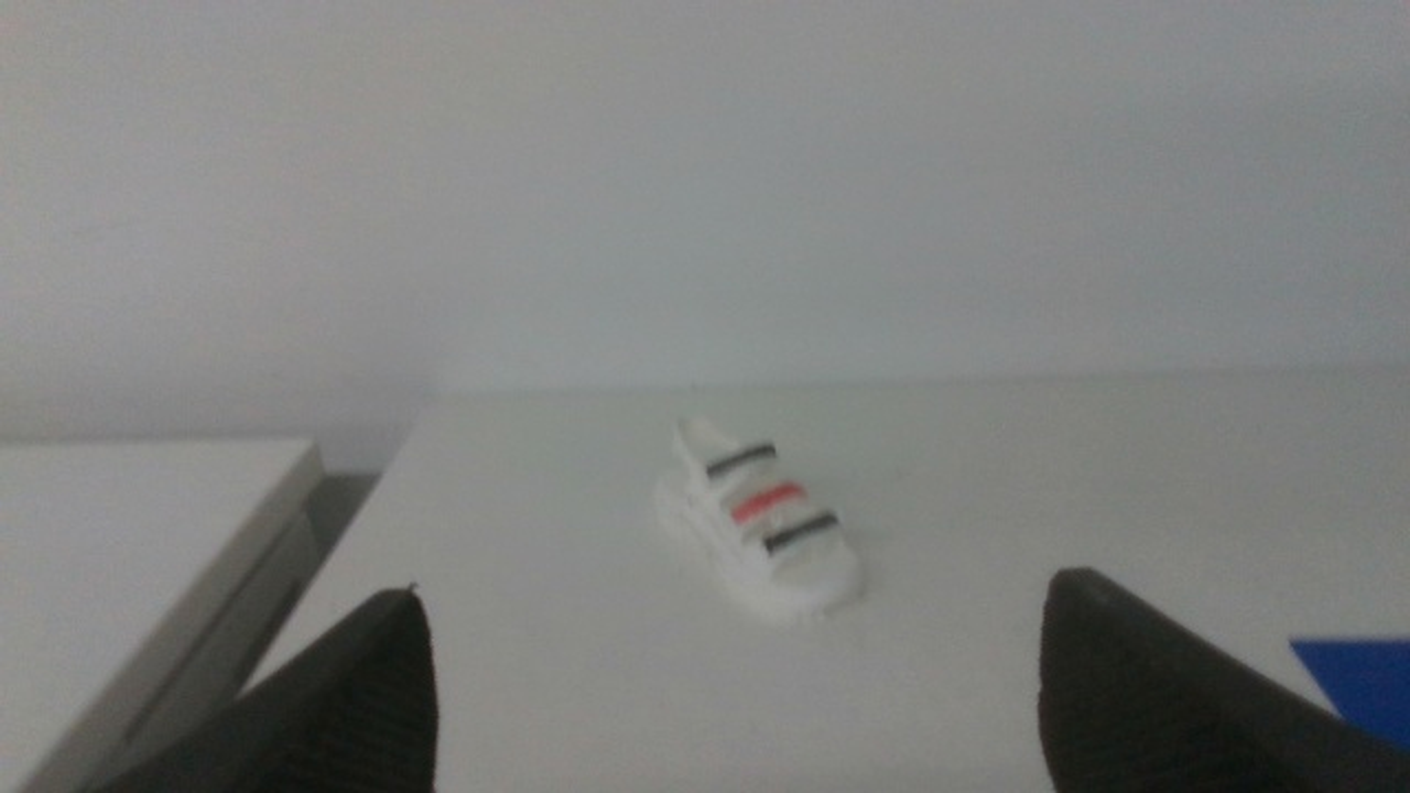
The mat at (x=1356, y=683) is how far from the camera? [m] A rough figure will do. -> 0.38 metres
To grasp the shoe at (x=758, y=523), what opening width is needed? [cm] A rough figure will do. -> 6 centimetres
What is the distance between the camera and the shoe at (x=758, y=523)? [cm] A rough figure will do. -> 44 centimetres
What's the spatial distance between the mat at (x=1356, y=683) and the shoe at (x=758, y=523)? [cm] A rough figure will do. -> 24 centimetres
